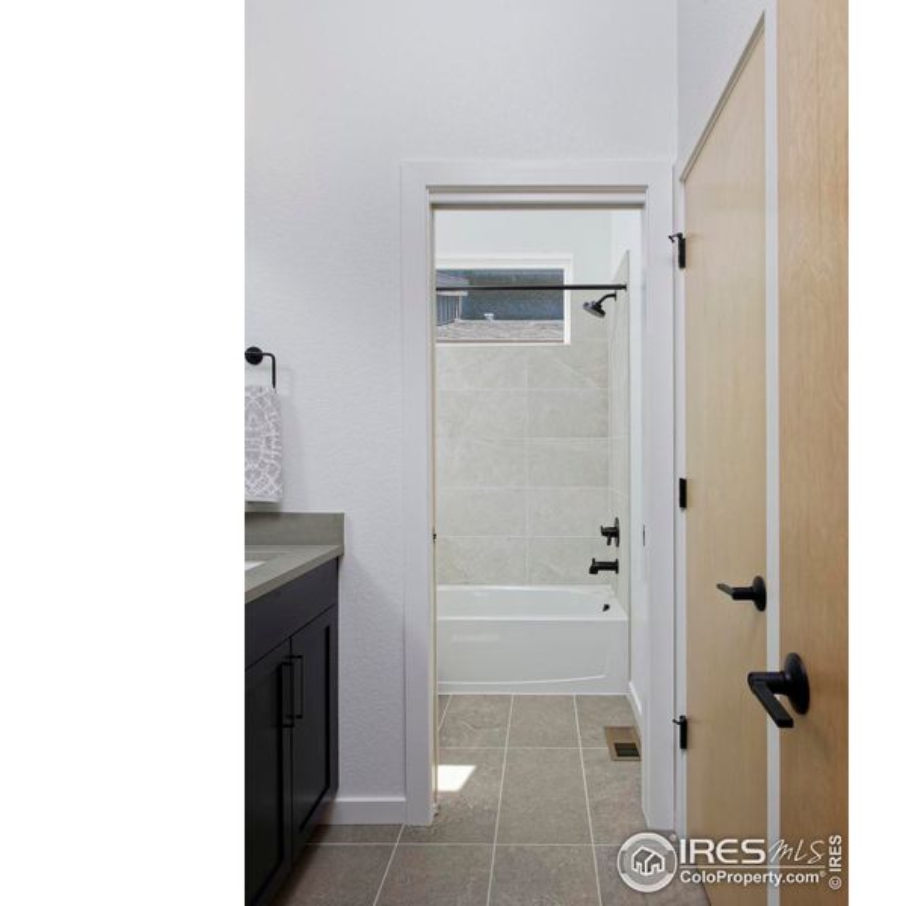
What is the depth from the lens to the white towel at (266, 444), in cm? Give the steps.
Edges: (263, 385), (263, 503)
Real size across the line of sight ≈ 34.8 cm
Apparent size = 503 - 385 = 118 px
Focal length ≈ 740 px
Depth = focal length × real size / apparent size = 740 × 34.8 / 118 = 218.2 cm
